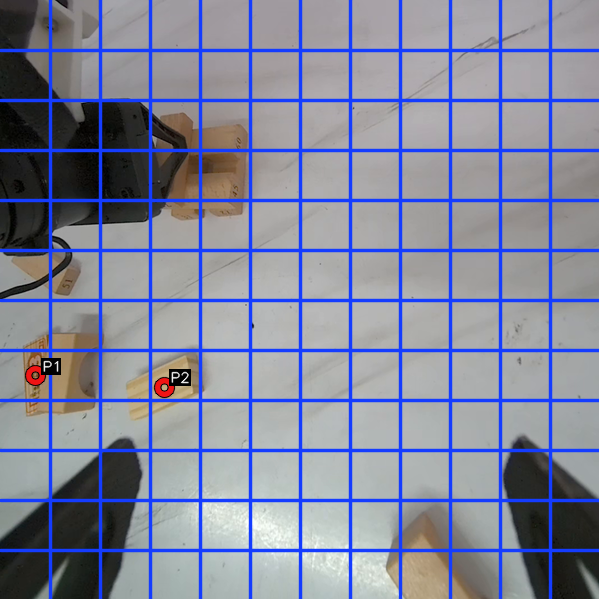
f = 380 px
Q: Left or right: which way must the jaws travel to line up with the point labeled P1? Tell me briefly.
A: To line up with the point labeled P1, the gripper must shift left.
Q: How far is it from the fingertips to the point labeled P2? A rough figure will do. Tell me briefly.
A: From the fingertips, the distance to the point labeled P2 comes to 242 mm.
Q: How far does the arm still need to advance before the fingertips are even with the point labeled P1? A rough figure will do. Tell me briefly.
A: To be level with the point labeled P1, the gripper must still advance 192 mm.
